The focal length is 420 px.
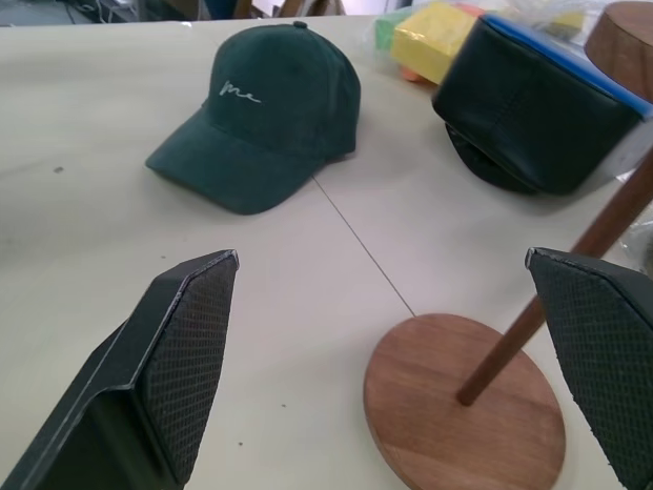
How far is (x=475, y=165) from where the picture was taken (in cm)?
50.6

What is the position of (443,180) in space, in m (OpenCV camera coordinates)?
(0.141, -0.078, 0.501)

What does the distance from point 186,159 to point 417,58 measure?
1.238 feet

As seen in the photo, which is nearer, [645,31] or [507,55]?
[645,31]

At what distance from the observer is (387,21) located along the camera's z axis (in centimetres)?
62.3

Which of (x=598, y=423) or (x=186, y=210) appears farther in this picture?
(x=186, y=210)

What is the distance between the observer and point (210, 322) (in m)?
0.084

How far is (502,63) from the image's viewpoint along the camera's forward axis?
419mm

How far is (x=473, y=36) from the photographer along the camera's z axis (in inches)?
17.24

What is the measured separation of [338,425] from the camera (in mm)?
275

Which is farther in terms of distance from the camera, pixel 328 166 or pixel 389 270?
pixel 328 166

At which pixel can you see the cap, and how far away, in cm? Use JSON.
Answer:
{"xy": [266, 114], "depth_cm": 41.4}

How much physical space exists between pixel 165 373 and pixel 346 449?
0.233m

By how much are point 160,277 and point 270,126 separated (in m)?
0.360

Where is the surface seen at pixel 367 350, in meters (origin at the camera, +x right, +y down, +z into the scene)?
(0.031, 0.081, 0.318)

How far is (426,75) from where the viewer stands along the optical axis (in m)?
0.597

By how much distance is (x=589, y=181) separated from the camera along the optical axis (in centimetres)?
45.1

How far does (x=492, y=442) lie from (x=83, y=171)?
41.9cm
